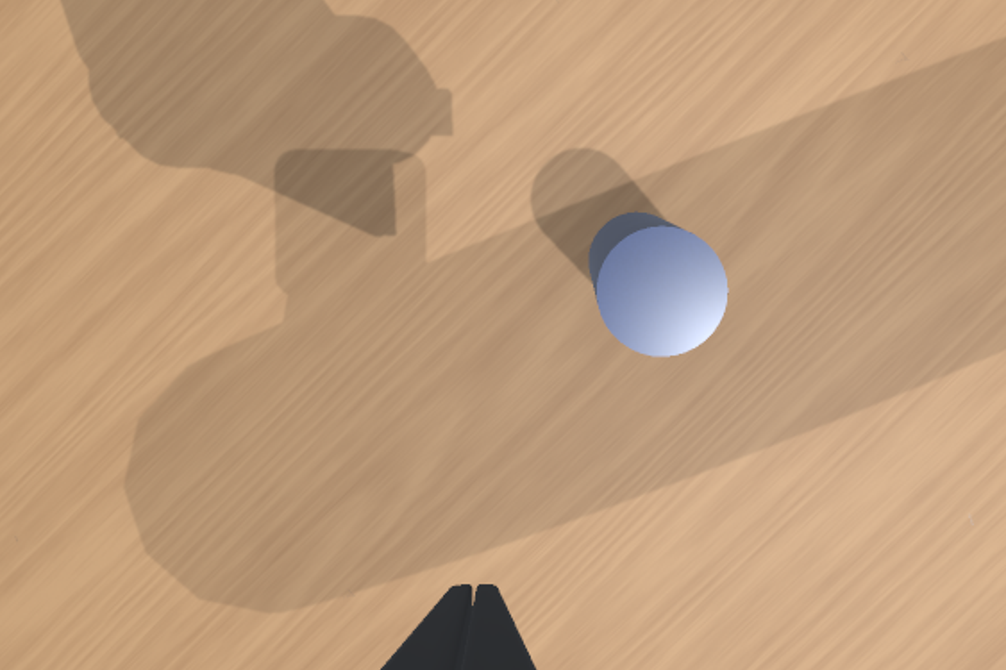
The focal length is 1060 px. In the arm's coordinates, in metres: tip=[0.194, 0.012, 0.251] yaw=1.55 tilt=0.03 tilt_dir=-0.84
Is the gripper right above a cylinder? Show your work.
Cylinder: at (656, 284)
Going straight down, the gripper lands at: (526, 357)
Error right in the picture ≈ 0.034 m
Error up in the picture ≈ 0.032 m
Picture right, in the arm's axes = (cos(yaw), sin(yaw)) = (cos(1.55), sin(1.55)) = (0.021, 1.000)
Picture up, in the arm's axes = (-sin(yaw), cos(yaw)) = (-1.000, 0.021)
Move = error right * picture right + error up * picture up = 0.034 * (0.021, 1.000) + 0.032 * (-1.000, 0.021) = (-0.031, 0.035) m
Goal = tip + move = (0.194, 0.012) + (-0.031, 0.035) = (0.163, 0.047) m
Distance to move = sqrt((-0.031)^2 + 0.035^2) = 0.047 m
Lined up (within 0.02 m)? 0.047 >= 0.02, so no
